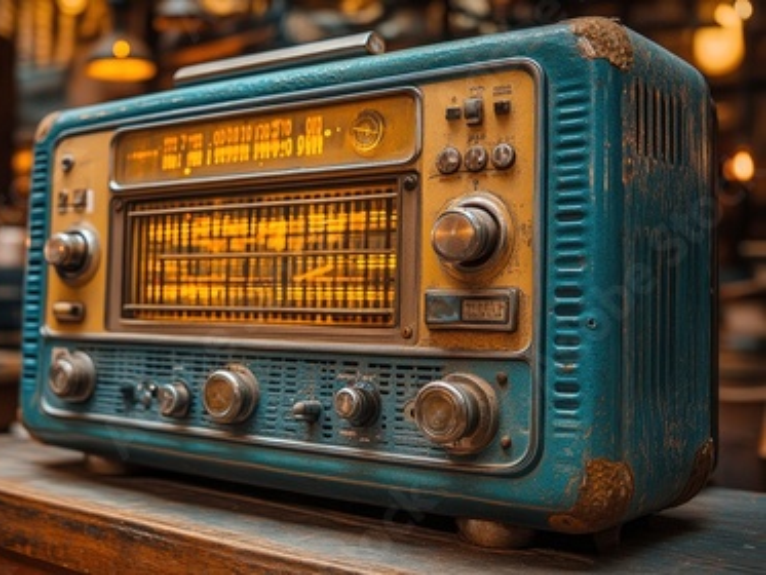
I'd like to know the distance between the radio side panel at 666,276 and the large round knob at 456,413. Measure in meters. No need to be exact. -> 0.15
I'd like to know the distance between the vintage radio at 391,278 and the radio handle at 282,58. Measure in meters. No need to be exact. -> 0.18
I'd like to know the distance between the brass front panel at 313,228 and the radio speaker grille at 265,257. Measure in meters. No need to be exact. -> 0.04
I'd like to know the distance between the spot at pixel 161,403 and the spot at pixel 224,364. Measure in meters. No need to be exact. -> 0.05
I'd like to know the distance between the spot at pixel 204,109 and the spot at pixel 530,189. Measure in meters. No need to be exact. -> 0.25
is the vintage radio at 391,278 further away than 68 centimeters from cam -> Yes
